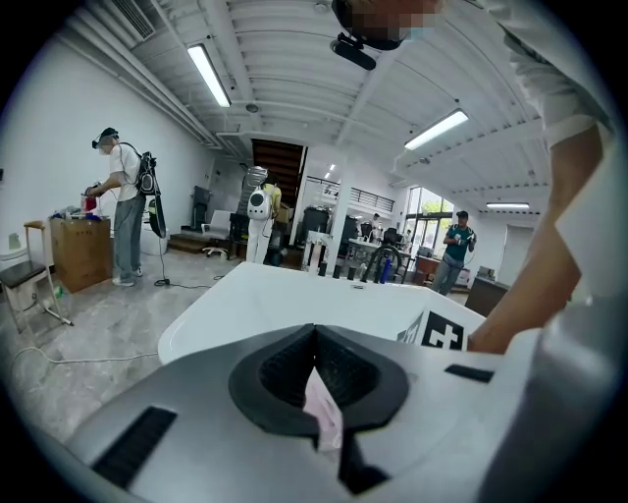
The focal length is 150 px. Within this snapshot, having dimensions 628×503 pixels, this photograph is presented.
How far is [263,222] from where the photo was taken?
2170mm

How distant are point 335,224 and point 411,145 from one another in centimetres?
207.6

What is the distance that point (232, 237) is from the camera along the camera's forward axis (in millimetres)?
2705

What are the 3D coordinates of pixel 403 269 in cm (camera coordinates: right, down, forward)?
(250.3, 51.1, 366.9)

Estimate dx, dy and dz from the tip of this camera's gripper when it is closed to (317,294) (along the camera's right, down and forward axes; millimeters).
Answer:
(23, 209, 769)

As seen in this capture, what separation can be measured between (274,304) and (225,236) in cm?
232.7

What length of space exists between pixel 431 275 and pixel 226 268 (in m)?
4.997

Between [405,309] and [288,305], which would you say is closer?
[288,305]

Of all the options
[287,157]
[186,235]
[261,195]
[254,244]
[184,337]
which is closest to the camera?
[184,337]

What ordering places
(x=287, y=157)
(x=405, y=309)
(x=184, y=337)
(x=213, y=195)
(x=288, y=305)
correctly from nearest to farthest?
1. (x=184, y=337)
2. (x=288, y=305)
3. (x=405, y=309)
4. (x=287, y=157)
5. (x=213, y=195)

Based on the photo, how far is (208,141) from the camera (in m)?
2.735

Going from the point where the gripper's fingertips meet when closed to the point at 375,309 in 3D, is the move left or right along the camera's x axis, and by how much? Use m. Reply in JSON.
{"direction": "right", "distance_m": 0.435}

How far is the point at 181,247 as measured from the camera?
2.380 m

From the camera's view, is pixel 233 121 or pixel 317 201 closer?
pixel 233 121

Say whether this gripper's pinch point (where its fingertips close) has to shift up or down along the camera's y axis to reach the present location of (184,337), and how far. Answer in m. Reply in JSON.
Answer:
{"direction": "down", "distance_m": 0.173}

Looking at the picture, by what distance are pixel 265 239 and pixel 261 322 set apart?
1.703 metres

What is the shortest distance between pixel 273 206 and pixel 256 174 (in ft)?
4.911

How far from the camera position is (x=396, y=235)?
4.722 metres

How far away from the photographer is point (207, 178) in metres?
3.503

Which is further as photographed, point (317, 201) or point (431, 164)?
point (317, 201)

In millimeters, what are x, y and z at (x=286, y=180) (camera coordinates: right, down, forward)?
(-766, -2068, 4055)

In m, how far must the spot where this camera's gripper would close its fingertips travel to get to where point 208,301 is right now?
0.493

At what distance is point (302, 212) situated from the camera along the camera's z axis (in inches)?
155.39

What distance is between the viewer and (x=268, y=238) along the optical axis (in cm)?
228.9

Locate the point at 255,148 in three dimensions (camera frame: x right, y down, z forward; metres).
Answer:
(-1.435, -2.593, 3.191)

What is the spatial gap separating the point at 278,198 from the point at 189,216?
2866 mm

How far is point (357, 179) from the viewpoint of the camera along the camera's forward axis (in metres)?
5.520
